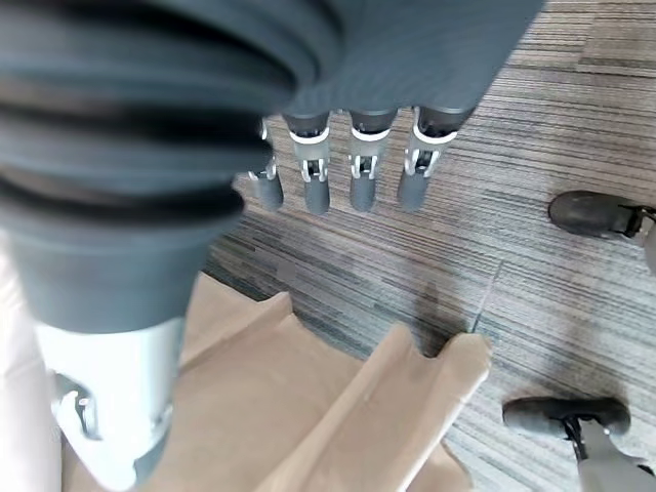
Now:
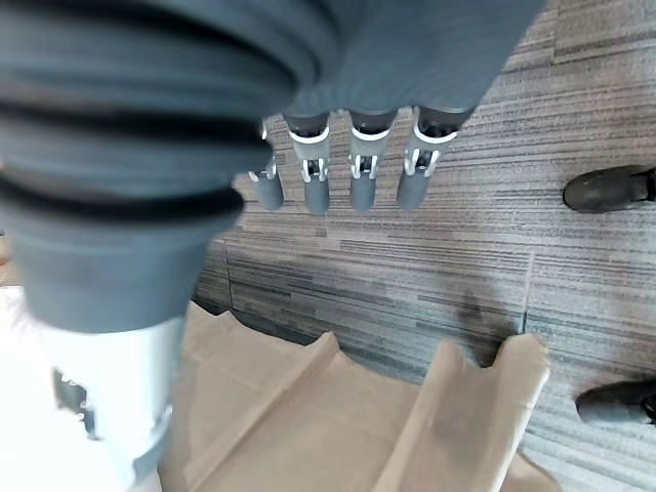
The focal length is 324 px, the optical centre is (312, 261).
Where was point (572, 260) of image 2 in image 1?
[537, 274]
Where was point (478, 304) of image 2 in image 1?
[437, 298]
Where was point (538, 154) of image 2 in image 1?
[535, 161]
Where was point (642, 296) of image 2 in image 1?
[591, 322]
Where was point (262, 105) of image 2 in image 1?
on the gripper
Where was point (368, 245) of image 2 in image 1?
[346, 217]
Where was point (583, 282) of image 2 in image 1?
[541, 297]
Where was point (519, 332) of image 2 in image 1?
[468, 331]
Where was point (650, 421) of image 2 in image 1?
[566, 437]
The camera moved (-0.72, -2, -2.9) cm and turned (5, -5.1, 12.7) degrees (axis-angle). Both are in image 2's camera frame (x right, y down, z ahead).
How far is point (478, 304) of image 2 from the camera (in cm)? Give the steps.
Match in image 1: (437, 298)
Lens distortion: small
Without the rotation = (437, 298) rotated by (-5, 5.1, -12.7) degrees = (481, 296)
Disparity in y = 296 - 304 = -8 px, too small to triangulate
Estimated depth ≈ 63.9 cm
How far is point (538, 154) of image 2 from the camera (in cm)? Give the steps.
Match in image 1: (535, 161)
Lens distortion: small
Without the rotation = (535, 161) rotated by (-5, 5.1, -12.7) degrees = (546, 135)
Disparity in y = 135 - 154 = -19 px
Pixels from centre = 135 - 261 = -126 px
Depth = (focal length · move down - pixels from centre · move ahead) / disparity = (324 · (-2) - (-126) · (-2.9)) / (-19) = (-648 - 365.4) / (-19) = -1013.4 / (-19) = 53.3 cm
